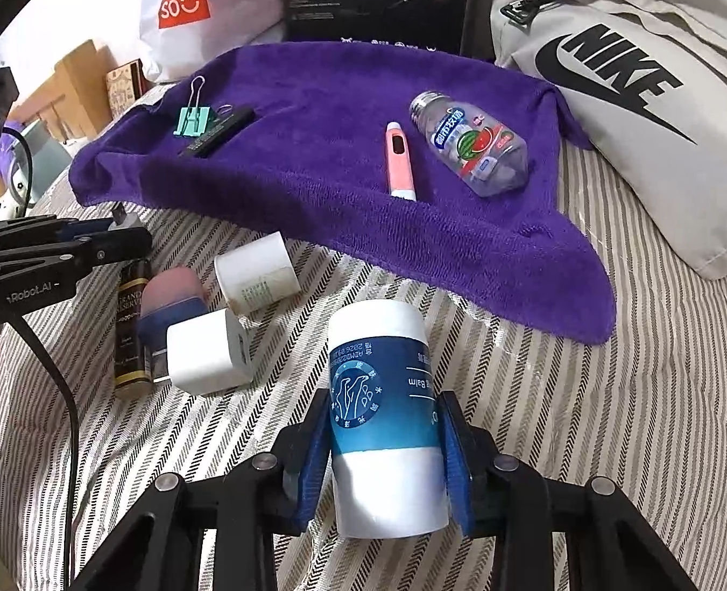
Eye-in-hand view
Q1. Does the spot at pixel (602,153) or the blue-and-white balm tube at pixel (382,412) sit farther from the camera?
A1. The spot at pixel (602,153)

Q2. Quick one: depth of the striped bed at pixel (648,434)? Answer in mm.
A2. 102 mm

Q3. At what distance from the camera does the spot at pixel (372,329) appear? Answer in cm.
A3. 9.9 cm

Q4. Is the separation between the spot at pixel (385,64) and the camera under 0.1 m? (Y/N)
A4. N

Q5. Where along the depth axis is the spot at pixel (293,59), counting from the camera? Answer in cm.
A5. 26.5 cm

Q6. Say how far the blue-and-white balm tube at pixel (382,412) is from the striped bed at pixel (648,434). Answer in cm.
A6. 13.3 cm

